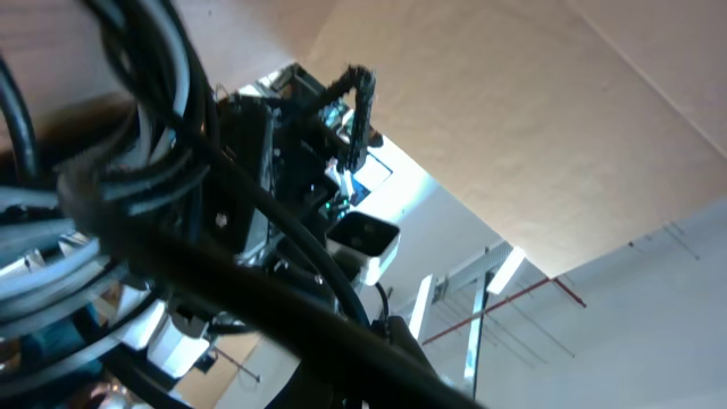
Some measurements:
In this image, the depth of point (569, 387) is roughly 269cm.
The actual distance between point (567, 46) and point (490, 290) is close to 295cm.
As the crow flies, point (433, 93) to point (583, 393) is 280cm.
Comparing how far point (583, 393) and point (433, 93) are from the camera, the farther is point (583, 393).
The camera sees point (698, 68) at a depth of 59cm.
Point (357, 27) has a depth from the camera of 73cm.
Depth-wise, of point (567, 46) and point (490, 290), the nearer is point (567, 46).
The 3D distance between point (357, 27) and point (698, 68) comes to 58cm.
